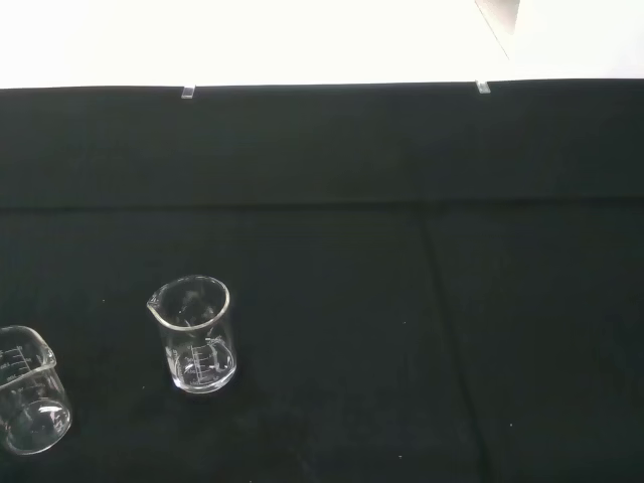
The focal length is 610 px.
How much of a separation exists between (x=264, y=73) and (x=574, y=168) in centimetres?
54.3

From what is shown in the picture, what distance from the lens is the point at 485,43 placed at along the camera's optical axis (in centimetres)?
116.6

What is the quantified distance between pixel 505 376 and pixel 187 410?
0.309 meters

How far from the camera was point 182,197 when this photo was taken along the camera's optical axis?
0.824 metres

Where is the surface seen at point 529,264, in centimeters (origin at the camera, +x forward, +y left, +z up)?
(73.2, -24.3, -2.6)

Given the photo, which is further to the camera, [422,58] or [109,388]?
[422,58]

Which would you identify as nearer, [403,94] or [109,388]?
[109,388]

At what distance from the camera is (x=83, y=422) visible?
1.862 feet

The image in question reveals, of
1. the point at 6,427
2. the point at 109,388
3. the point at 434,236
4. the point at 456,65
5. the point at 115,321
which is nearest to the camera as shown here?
the point at 6,427

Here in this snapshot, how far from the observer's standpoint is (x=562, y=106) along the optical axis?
40.25 inches

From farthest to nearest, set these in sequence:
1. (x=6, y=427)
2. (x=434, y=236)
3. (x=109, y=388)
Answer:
(x=434, y=236) > (x=109, y=388) > (x=6, y=427)

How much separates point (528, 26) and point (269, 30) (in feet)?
1.528

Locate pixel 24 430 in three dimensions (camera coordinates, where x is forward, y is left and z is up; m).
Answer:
(0.526, 0.254, -0.160)

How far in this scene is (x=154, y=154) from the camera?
35.57 inches

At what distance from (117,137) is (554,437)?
72.7 cm

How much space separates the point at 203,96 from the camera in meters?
1.040

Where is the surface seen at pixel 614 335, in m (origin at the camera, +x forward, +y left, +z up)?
(0.652, -0.304, -0.098)

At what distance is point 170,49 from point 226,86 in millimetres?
124

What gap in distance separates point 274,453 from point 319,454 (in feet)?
0.131

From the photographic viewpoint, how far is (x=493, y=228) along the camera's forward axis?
2.565 ft

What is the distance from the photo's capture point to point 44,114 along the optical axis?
986mm

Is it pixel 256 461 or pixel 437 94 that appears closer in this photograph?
pixel 256 461

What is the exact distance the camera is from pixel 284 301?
0.683m
